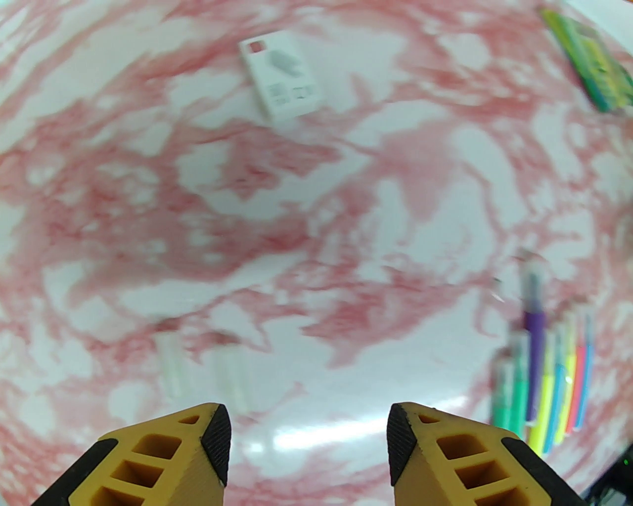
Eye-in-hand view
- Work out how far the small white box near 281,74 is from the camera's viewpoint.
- Approximately 16.2 centimetres.
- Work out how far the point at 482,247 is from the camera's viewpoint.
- Approximately 19.4 centimetres.
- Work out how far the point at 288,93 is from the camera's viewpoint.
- Approximately 16.3 centimetres.
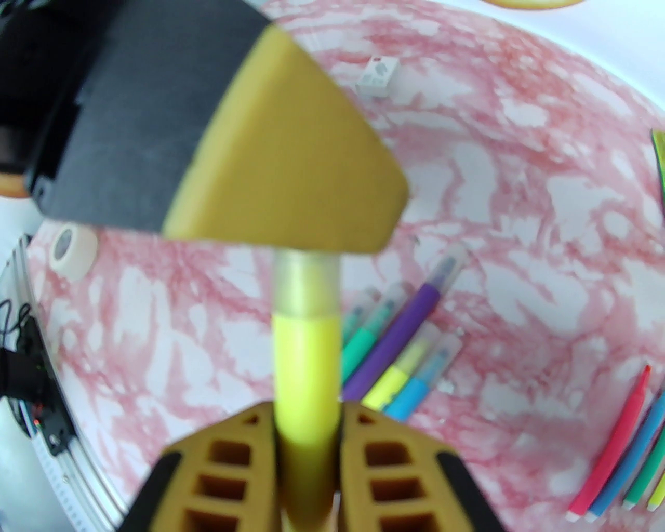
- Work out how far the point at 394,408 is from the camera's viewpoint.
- Approximately 19.1 centimetres.
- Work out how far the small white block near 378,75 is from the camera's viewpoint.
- Approximately 30.8 centimetres.
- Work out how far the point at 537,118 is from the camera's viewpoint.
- Approximately 25.2 centimetres.
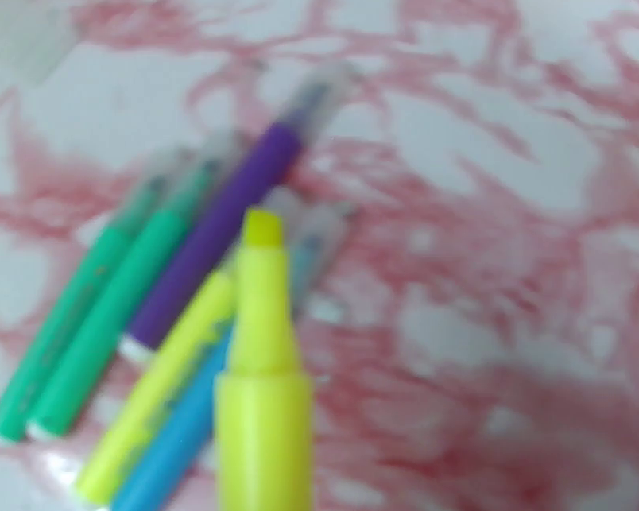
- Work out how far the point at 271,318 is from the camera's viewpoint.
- Approximately 8.1 centimetres.
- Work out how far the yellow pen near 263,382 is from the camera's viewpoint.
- Approximately 7.7 centimetres.
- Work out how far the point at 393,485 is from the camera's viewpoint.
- Approximately 15.9 centimetres.
